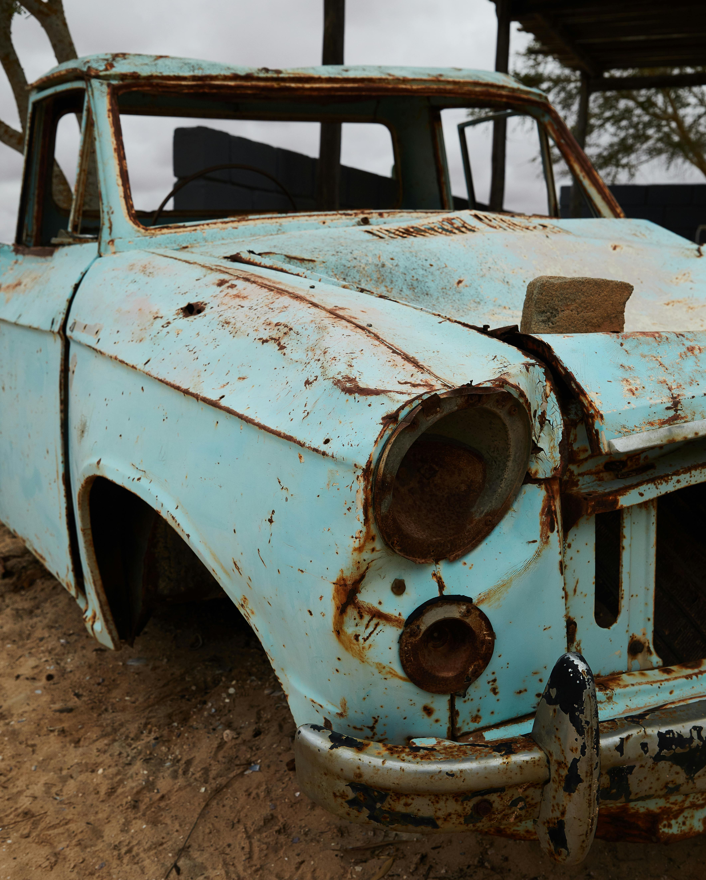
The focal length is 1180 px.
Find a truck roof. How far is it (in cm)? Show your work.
Location: (294, 77)
Edge pixels: (40, 77), (543, 95)
Apparent size = sqrt((543 - 40)^2 + (95 - 77)^2) = 503 px
Physical size: about 118.0 cm
Depth = focal length * physical size / apparent size = 1180 * 118.0 / 503 = 276.8 cm
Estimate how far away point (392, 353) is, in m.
1.843
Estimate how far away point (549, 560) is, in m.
1.847
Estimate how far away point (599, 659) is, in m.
1.913
